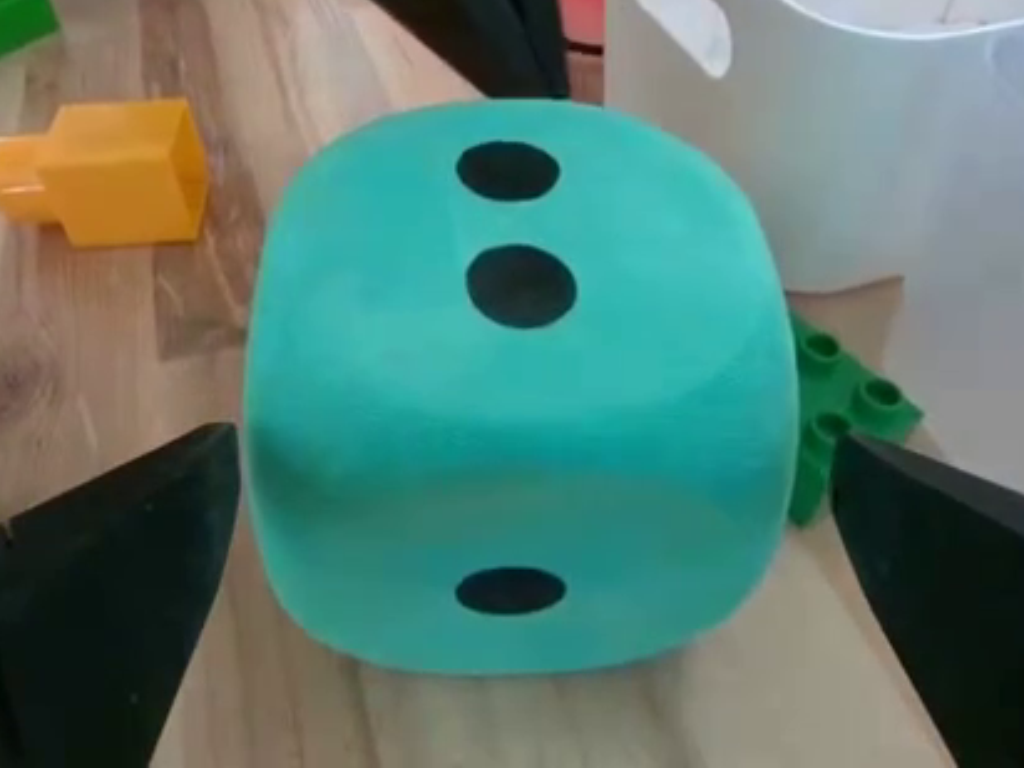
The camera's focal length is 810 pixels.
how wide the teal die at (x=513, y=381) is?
Approximately 7.7 centimeters.
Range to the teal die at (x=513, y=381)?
Approximately 10.5 centimeters.
